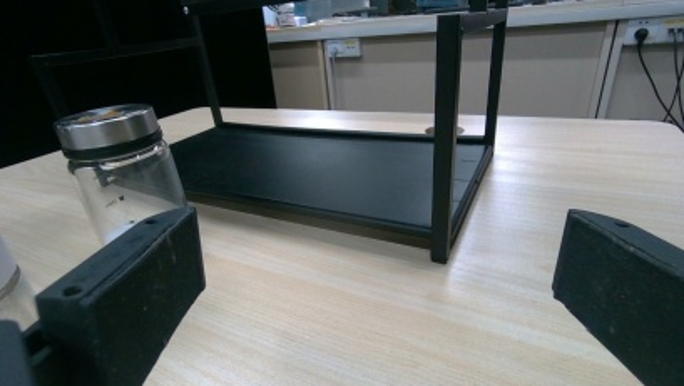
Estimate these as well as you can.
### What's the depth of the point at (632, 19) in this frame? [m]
0.819 metres

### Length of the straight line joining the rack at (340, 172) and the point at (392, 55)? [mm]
990 millimetres

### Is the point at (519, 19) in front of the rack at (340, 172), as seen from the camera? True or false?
False

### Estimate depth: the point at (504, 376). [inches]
4.0 inches

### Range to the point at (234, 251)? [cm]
17.0 centimetres

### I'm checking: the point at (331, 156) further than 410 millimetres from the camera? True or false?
False

